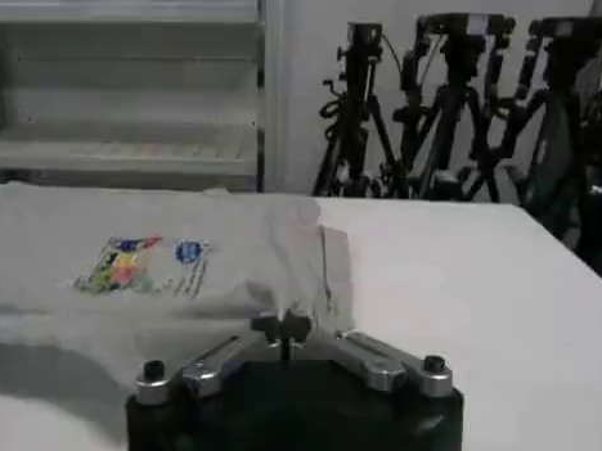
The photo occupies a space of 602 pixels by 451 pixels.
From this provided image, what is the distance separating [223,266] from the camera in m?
0.514

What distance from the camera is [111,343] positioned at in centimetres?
37.1

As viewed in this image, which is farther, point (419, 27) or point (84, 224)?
point (419, 27)

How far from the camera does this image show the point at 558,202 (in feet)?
3.868

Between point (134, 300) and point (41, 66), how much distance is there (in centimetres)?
130.2

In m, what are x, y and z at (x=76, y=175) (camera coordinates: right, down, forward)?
(-0.820, -0.183, 1.496)

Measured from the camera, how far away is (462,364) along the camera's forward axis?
1.278 feet

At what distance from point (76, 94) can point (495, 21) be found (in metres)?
1.295

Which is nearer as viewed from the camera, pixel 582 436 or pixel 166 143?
pixel 582 436

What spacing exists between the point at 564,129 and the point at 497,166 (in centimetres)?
23.2

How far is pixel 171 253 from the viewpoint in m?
0.542

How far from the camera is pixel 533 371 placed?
1.261 ft

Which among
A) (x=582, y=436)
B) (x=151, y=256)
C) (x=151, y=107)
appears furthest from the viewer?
(x=151, y=107)

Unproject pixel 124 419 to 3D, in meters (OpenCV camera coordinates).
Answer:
(-0.135, 0.148, 0.310)

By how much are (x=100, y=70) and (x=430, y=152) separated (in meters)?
1.078

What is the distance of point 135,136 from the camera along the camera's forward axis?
1.304 metres

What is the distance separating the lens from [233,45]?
133.5 cm

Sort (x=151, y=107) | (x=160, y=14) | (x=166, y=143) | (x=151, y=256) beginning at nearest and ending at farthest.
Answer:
1. (x=151, y=256)
2. (x=160, y=14)
3. (x=166, y=143)
4. (x=151, y=107)

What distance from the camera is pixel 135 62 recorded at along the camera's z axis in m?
1.360

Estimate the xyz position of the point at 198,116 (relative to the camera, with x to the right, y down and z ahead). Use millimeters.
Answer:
(-350, -371, 1435)

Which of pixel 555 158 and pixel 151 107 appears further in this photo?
pixel 151 107

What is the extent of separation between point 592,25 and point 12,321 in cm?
129.0

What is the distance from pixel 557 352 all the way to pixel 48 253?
587mm
